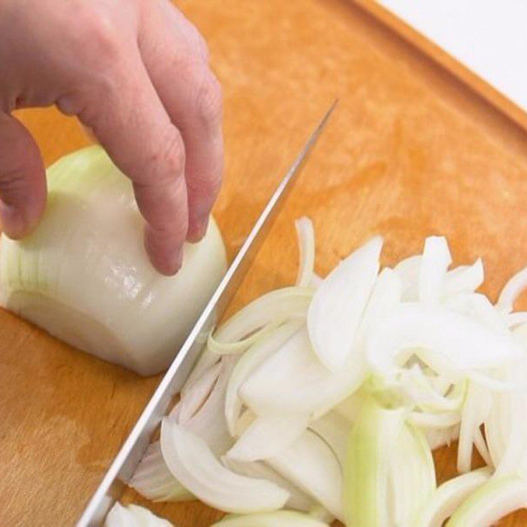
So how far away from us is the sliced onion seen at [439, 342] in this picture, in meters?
Approx. 0.57 m.
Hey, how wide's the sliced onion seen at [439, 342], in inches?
Approx. 1 in.
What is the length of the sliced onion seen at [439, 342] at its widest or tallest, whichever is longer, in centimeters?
Approx. 6 cm.
